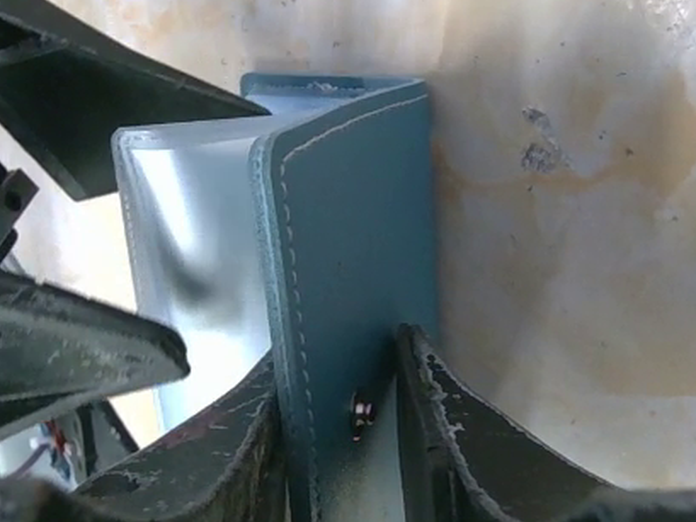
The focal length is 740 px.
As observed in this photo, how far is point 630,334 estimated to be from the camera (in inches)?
5.26

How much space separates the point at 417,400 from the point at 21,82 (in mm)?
137

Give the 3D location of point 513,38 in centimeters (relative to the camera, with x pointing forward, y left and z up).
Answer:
(13.9, -3.2, 4.3)

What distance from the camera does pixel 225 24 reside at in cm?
22.7

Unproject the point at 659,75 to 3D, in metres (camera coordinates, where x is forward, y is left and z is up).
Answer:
(0.117, -0.051, 0.030)

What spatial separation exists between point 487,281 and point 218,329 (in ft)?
0.193

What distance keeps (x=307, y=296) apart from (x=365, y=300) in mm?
22

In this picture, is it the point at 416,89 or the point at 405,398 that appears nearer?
the point at 405,398

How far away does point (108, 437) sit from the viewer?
472 millimetres

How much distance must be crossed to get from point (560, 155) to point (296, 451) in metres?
0.072

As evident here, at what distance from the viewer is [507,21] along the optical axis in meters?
0.138

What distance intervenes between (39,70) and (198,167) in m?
0.064

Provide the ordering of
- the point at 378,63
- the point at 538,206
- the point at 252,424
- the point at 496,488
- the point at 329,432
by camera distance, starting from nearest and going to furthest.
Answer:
the point at 496,488 → the point at 252,424 → the point at 329,432 → the point at 538,206 → the point at 378,63

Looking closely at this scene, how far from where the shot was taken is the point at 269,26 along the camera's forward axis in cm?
20.7

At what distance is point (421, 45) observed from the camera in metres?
0.160

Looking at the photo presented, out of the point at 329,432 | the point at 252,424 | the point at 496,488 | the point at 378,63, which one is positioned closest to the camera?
the point at 496,488

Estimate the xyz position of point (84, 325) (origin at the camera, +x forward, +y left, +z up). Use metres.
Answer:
(0.134, 0.047, -0.012)

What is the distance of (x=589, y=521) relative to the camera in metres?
0.039

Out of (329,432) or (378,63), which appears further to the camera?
(378,63)

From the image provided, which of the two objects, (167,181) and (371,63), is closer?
(167,181)

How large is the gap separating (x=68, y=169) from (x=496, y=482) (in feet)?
0.553

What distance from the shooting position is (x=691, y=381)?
126 mm

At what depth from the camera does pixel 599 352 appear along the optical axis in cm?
14.1
